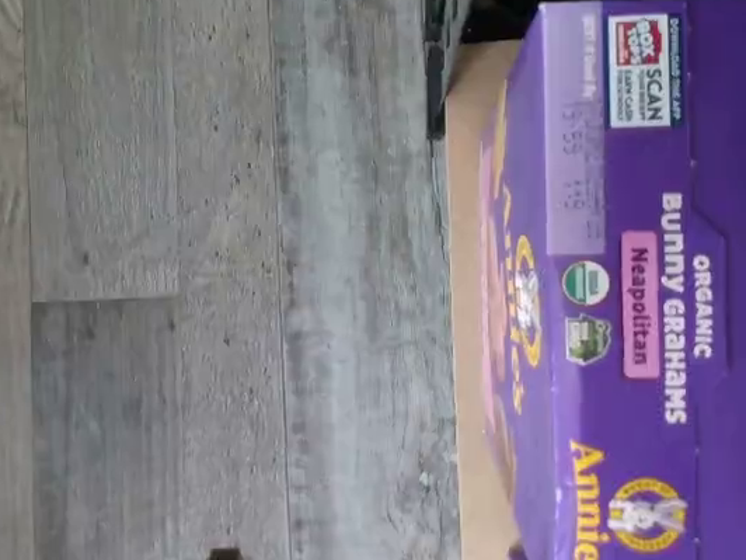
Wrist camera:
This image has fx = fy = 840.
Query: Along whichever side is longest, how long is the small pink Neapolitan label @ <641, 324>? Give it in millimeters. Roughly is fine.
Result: In real life, the small pink Neapolitan label @ <641, 324> is about 31 millimetres long.
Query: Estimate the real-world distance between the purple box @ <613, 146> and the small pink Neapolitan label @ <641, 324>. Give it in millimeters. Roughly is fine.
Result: The straight-line distance between the purple box @ <613, 146> and the small pink Neapolitan label @ <641, 324> is 39 millimetres.
